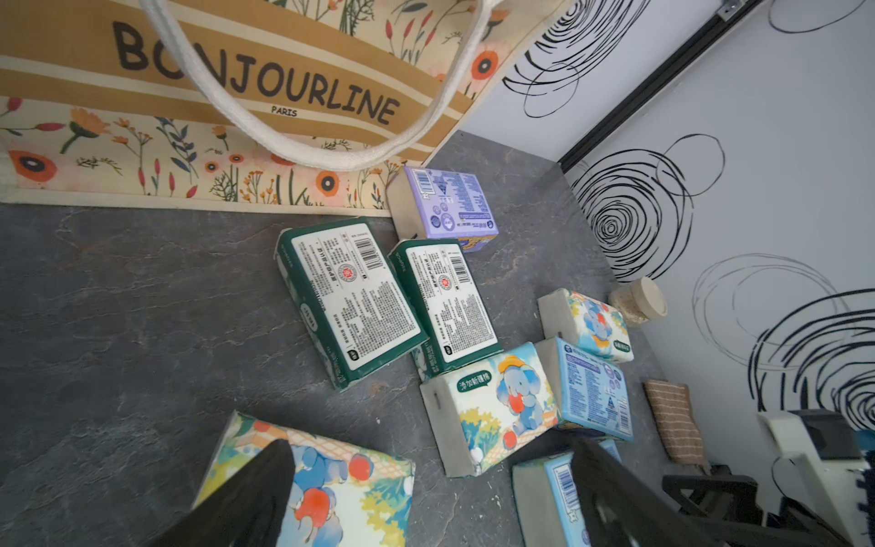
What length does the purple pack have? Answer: 14.8 cm
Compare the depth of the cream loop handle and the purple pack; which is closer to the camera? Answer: the cream loop handle
